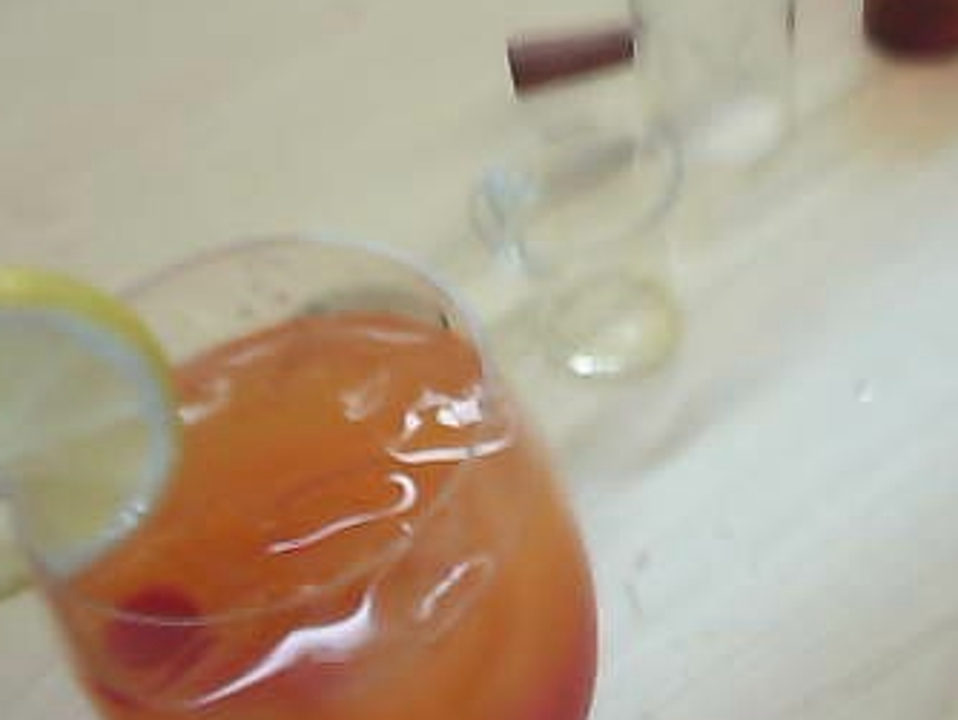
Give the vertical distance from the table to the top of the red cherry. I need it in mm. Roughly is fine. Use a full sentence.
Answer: Measured up from the table, the highest point of the red cherry is at 190 millimeters.
